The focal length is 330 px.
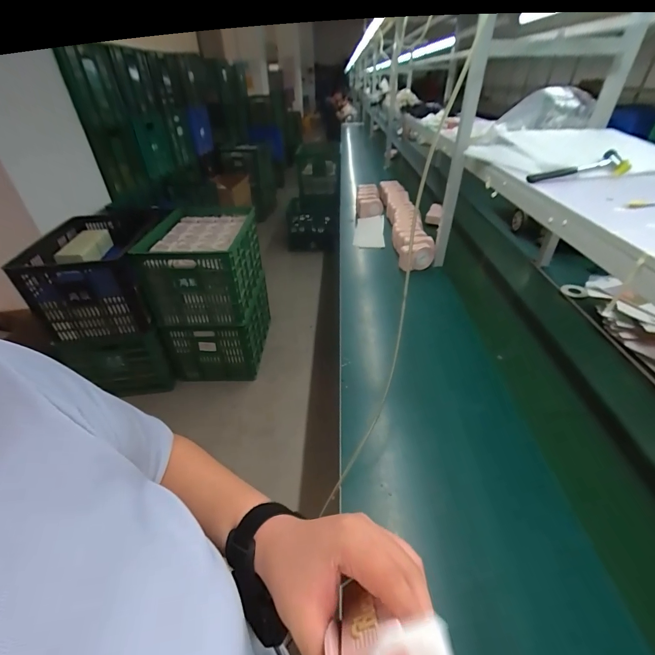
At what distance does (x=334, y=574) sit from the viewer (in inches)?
9.10

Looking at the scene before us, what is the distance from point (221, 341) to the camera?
67.51 inches

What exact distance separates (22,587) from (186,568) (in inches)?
3.43

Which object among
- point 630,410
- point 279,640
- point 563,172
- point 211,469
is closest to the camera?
point 279,640

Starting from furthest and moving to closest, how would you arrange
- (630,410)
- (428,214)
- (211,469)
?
(428,214), (630,410), (211,469)

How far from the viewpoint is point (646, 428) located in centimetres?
96.0

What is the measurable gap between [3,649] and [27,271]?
5.404 ft

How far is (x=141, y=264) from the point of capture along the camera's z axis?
1.451 metres

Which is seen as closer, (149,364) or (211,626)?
(211,626)

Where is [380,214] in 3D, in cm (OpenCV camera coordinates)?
(28.0, -60.1, 177.8)

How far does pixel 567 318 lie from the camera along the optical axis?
126.3cm

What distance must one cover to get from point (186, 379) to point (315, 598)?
1813mm

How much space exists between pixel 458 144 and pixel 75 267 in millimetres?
1562

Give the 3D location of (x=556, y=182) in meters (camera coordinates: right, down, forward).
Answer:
(0.533, -0.338, 0.777)

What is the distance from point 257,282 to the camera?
200.9 centimetres

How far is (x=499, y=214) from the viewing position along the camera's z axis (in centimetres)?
158.9

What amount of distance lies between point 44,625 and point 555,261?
1590mm

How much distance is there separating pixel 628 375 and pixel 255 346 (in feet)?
5.141

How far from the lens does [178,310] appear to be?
159.5 cm

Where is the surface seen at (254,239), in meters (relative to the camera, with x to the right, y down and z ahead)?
(-0.405, -0.486, 1.842)

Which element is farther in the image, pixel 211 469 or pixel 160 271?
pixel 160 271

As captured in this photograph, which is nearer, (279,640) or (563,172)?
(279,640)

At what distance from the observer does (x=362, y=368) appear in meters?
0.966
